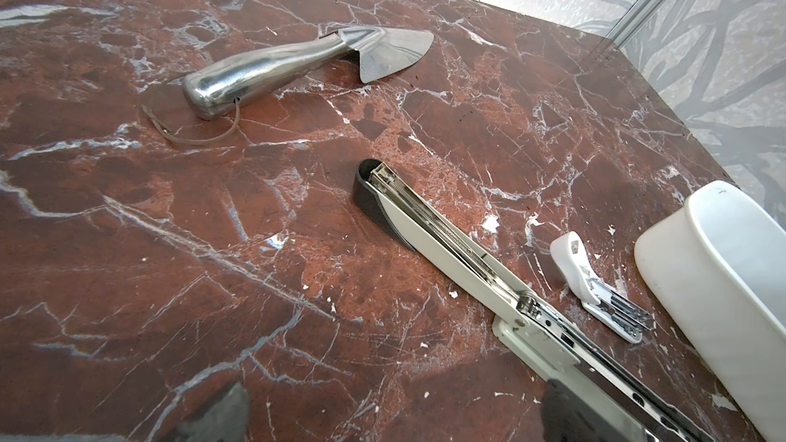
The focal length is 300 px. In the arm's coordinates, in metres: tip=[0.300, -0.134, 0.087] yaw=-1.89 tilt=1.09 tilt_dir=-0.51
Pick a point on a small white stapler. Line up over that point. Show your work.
Small white stapler: pixel (589, 284)
Going straight down, the gripper lands at: (337, 417)
Error right in the image ≈ 0.187 m
Error up in the image ≈ 0.084 m
Image right, in the arm's axes = (cos(yaw), sin(yaw)) = (cos(-1.89), sin(-1.89)) = (-0.314, -0.949)
Image up, in the arm's axes = (-sin(yaw), cos(yaw)) = (0.949, -0.314)
Move = error right × image right + error up × image up = 0.187 × (-0.314, -0.949) + 0.084 × (0.949, -0.314) = (0.021, -0.204) m
Goal = tip + move = (0.300, -0.134) + (0.021, -0.204) = (0.321, -0.338) m
Distance to move = √(0.021² + (-0.204)²) = 0.205 m
Lined up before moving (within 0.02 m)? 0.205 ≥ 0.02, so no
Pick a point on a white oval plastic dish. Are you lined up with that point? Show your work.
White oval plastic dish: pixel (692, 312)
Going straight down, the gripper lands at: (337, 417)
Error right in the image ≈ 0.295 m
Error up in the image ≈ 0.072 m
Image right, in the arm's axes = (cos(yaw), sin(yaw)) = (cos(-1.89), sin(-1.89)) = (-0.314, -0.949)
Image up, in the arm's axes = (-sin(yaw), cos(yaw)) = (0.949, -0.314)
Move = error right × image right + error up × image up = 0.295 × (-0.314, -0.949) + 0.072 × (0.949, -0.314) = (-0.024, -0.303) m
Goal = tip + move = (0.300, -0.134) + (-0.024, -0.303) = (0.276, -0.437) m
Distance to move = √((-0.024)² + (-0.303)²) = 0.304 m
Lined up (within 0.02 m)? 0.304 ≥ 0.02, so no
